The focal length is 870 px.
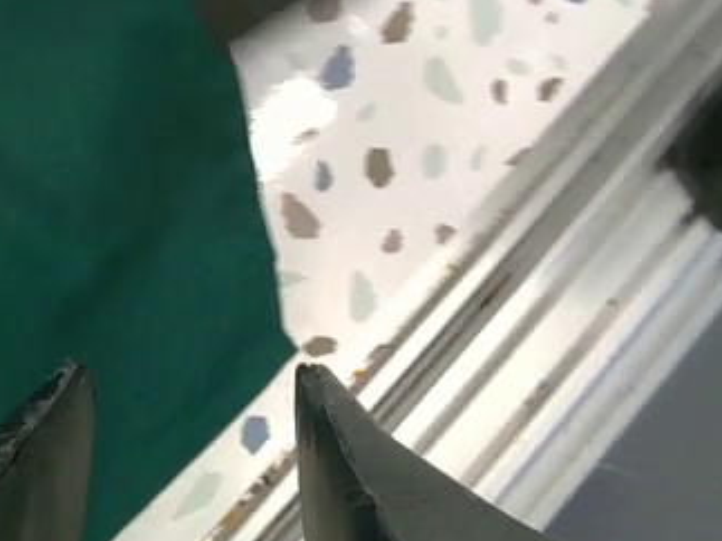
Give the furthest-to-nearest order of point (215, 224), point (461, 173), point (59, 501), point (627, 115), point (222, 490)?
point (627, 115) → point (461, 173) → point (222, 490) → point (215, 224) → point (59, 501)

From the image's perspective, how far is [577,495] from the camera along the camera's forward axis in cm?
41.3

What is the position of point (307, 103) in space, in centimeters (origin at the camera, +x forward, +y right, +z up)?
(33.6, -2.1, 6.5)

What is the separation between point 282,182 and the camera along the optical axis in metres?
0.336

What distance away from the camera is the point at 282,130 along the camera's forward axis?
333mm

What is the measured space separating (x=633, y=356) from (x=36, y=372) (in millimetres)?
278

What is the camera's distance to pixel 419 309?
370 mm

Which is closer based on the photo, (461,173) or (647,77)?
(461,173)

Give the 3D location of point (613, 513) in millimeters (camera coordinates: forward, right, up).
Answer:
(423, 114, -111)

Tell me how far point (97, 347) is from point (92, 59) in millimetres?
87

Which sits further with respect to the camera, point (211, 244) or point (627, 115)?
point (627, 115)

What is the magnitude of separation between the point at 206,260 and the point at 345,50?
0.110m

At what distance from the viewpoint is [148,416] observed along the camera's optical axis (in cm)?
28.0

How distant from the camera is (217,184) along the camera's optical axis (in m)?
0.277

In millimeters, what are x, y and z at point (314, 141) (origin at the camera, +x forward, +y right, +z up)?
(339, -19, 50)

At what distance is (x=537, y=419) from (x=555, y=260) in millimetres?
71

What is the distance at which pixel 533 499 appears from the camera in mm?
402

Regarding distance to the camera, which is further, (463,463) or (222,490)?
(463,463)

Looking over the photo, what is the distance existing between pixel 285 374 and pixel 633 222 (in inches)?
7.02

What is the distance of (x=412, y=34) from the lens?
352 mm

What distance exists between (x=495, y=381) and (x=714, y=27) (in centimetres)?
19.3

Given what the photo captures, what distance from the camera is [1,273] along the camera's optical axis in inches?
9.28

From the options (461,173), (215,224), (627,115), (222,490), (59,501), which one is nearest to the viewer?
(59,501)
